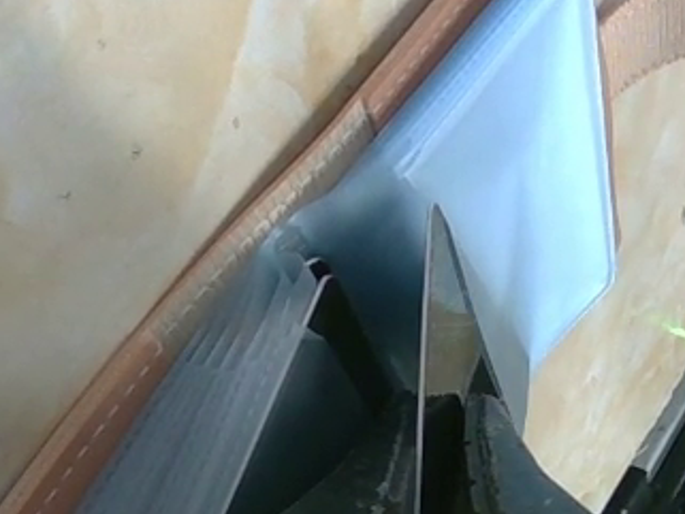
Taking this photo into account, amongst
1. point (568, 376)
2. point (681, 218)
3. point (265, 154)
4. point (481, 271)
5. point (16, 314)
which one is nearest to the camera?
point (16, 314)

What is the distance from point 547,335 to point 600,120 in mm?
51

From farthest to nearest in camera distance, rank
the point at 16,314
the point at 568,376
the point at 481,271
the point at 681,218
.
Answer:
the point at 681,218 → the point at 568,376 → the point at 481,271 → the point at 16,314

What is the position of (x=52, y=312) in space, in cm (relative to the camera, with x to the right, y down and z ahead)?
(-3.2, 0.6, 10.6)

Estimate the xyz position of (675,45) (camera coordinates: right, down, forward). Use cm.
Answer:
(7.2, -4.5, 19.3)

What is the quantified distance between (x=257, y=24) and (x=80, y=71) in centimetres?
2.5

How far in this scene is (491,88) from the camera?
139mm

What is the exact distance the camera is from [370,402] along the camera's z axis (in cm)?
13.7

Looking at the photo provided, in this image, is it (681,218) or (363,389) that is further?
(681,218)

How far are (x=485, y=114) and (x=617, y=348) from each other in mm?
145

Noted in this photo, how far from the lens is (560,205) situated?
17.4 cm

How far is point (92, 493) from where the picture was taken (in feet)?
0.373

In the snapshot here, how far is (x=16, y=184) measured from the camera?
98 mm

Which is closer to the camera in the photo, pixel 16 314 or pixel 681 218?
pixel 16 314

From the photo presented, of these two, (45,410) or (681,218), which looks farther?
(681,218)

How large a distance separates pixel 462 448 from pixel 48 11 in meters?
0.074

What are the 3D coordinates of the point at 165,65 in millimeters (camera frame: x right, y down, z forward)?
(-20, -22, 107)

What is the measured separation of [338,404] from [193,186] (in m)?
0.036

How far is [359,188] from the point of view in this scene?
0.129 meters

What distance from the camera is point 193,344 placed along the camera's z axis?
0.394 ft

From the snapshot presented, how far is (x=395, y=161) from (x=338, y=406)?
1.39 inches

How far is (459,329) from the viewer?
0.149 metres

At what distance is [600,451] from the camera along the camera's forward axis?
284mm
